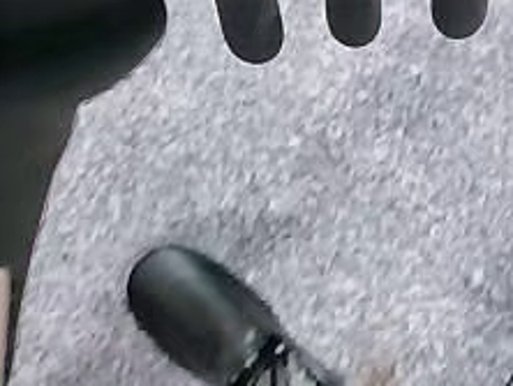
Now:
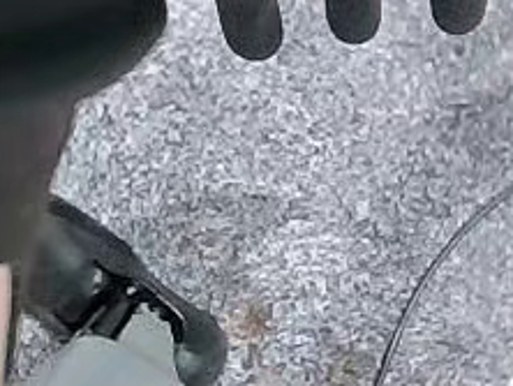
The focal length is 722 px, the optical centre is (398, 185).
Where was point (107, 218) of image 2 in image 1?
[251, 278]
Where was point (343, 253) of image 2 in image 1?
[459, 317]
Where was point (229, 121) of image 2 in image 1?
[360, 190]
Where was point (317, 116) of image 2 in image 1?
[438, 187]
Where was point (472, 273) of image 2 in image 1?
out of view
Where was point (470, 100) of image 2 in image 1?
out of view
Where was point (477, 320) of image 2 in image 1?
out of view
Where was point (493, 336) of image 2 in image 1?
out of view
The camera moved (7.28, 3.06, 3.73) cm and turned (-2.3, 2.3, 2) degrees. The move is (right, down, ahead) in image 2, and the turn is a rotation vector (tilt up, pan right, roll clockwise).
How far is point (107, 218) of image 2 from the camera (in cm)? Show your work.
Match in image 1: (251, 278)
Lens distortion: small
Without the rotation = (251, 278) rotated by (2.3, -2.3, -2) degrees = (224, 255)
Shift in x = 224 − 107 = 117 px
Pixels from centre = 224 − 398 = -174 px
Depth = (focal length × move right − pixels from centre × move ahead) / shift = (722 × 7.28 − (-174) × 3.73) / 117 = (5256.16 − (-649.02)) / 117 = 5905.18 / 117 = 50.5 cm
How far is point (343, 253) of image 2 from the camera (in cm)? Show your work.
Match in image 1: (459, 317)
Lens distortion: small
Without the rotation = (459, 317) rotated by (2.3, -2.3, -2) degrees = (434, 285)
Shift in x = 434 − 343 = 91 px
Pixels from centre = 434 − 398 = 36 px
Depth = (focal length × move right − pixels from centre × move ahead) / shift = (722 × 7.28 − 36 × 3.73) / 91 = (5256.16 − 134.28) / 91 = 5121.88 / 91 = 56.3 cm
